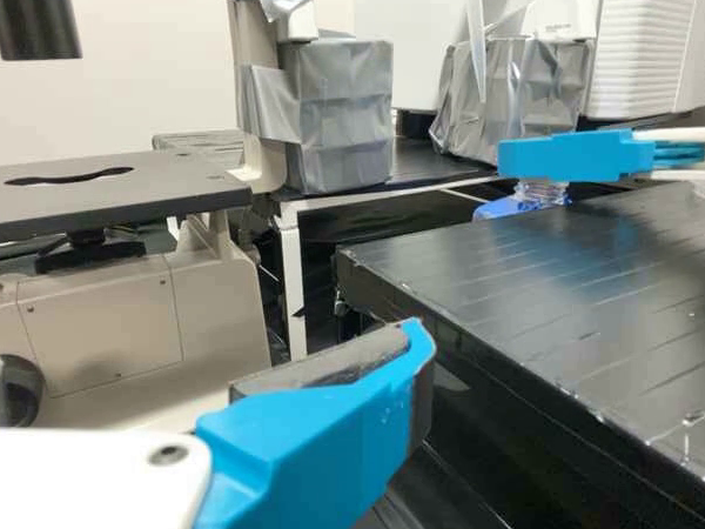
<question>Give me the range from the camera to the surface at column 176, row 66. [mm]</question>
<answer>That's 920mm.</answer>
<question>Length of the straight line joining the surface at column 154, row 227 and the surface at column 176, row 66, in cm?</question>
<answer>That's roughly 30cm.</answer>
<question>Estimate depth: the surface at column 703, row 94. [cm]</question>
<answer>It's roughly 59cm from the lens.</answer>
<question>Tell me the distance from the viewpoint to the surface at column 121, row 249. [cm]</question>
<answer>Around 38cm.</answer>
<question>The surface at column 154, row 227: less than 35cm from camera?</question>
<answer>No</answer>
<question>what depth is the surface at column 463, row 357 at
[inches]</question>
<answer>8in or so.</answer>
